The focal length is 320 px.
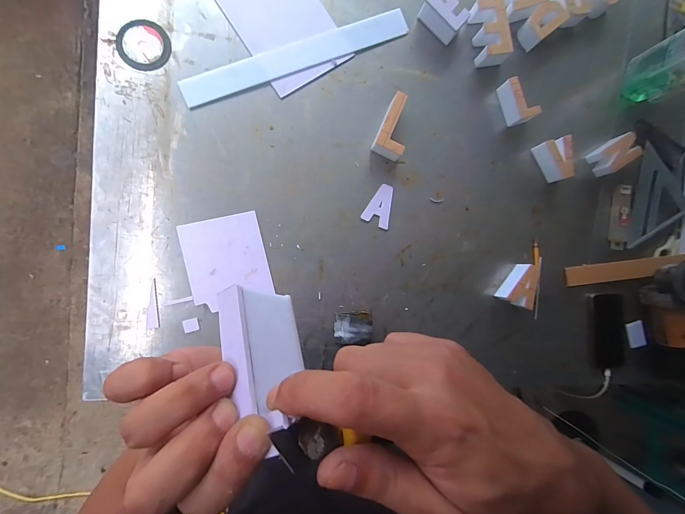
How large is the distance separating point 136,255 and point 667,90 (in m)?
1.13

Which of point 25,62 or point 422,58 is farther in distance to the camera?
point 25,62

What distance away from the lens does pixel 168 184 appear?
22.57 inches

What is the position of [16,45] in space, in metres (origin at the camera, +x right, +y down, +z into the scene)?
(-1.288, -0.834, 1.250)

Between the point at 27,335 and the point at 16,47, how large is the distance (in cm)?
113.5

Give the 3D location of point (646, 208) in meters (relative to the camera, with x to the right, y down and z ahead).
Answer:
(0.709, -0.113, 0.740)

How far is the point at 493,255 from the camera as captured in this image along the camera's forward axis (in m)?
0.67

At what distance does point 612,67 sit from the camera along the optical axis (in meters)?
0.76

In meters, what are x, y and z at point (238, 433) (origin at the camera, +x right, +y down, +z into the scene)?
(-0.043, 0.073, 0.131)

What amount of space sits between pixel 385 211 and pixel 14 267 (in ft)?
4.95

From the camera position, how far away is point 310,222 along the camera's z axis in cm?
61.3

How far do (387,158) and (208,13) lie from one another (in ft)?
1.40

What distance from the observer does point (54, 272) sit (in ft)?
4.16

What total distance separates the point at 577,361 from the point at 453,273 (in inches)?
14.75

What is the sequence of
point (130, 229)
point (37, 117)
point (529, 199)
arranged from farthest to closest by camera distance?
point (37, 117) → point (529, 199) → point (130, 229)

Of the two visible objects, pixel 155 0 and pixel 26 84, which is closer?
pixel 155 0

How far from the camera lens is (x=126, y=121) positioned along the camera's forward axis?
566 millimetres

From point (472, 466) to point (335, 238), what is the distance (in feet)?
1.65

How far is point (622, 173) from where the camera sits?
2.339ft

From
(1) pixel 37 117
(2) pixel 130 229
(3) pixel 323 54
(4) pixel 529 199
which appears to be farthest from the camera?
(1) pixel 37 117

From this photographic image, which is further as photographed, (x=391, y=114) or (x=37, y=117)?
(x=37, y=117)

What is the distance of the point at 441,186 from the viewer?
25.83 inches

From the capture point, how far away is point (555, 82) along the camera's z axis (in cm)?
80.8
